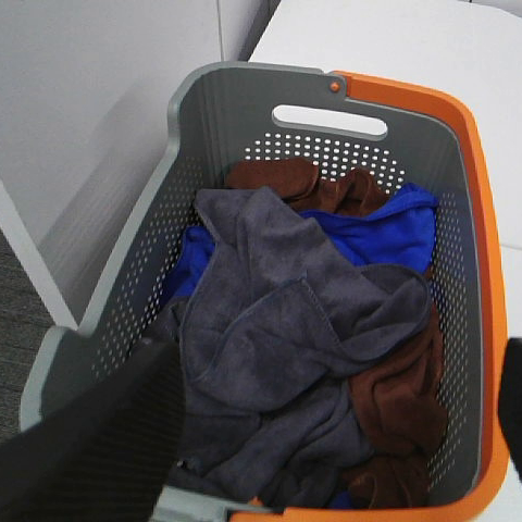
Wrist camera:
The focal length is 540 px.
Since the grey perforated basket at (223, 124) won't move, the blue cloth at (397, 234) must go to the left in the image to meet it.
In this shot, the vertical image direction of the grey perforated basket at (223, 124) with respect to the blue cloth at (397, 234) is up.
